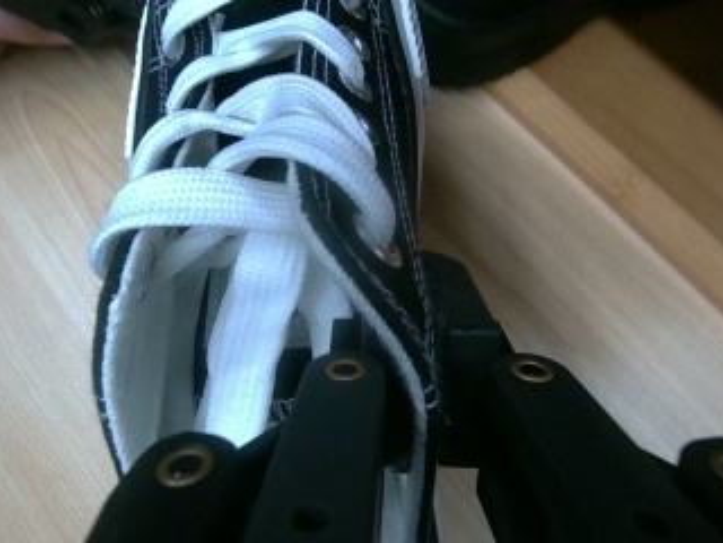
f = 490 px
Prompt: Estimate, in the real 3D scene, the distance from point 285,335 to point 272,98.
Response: Around 4.7 cm.

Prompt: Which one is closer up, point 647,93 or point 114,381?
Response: Point 114,381.

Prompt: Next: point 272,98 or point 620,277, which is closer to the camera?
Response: Point 272,98.

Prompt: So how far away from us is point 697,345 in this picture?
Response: Around 22.9 cm.

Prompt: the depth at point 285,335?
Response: Around 9.2 cm.

